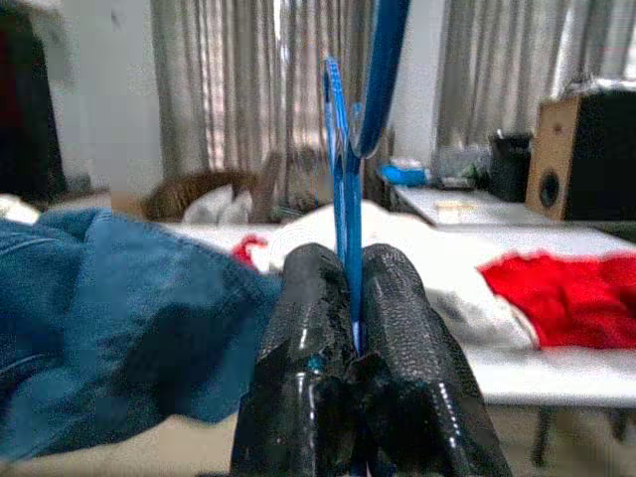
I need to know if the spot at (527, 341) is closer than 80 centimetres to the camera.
Yes
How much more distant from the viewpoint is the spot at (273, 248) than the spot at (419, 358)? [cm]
Roughly 57.7 centimetres.
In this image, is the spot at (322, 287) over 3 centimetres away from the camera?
Yes
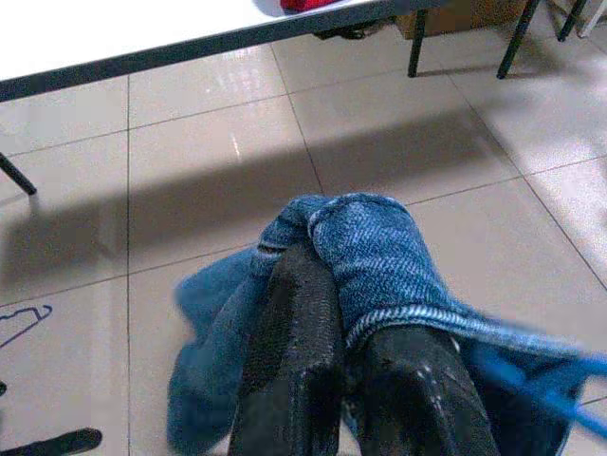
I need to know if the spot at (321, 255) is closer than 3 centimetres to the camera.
No
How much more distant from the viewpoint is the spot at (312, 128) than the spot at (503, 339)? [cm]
Roughly 107.1 centimetres.
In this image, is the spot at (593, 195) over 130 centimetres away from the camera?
No
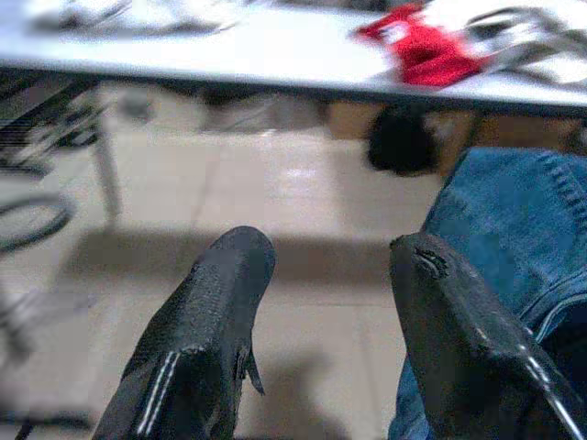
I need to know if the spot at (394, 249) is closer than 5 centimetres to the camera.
No
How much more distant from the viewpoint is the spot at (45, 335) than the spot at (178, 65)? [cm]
Roughly 45.2 centimetres.
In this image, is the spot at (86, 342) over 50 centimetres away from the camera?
Yes
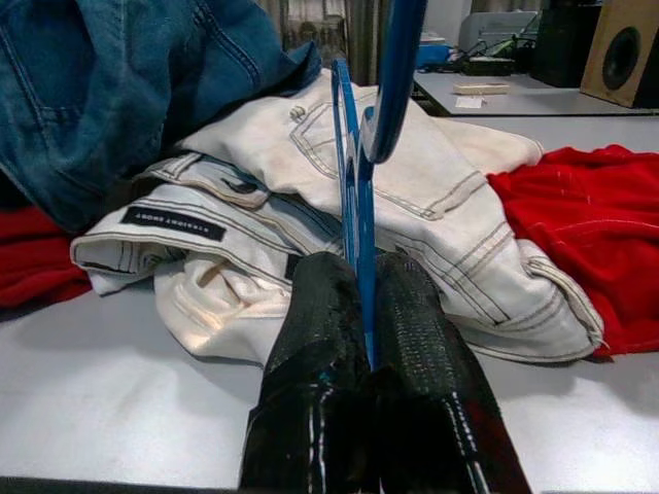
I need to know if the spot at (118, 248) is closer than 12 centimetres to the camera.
No
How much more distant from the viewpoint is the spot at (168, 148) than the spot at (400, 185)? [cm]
Roughly 5.3 centimetres.
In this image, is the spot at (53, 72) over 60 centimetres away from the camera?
No
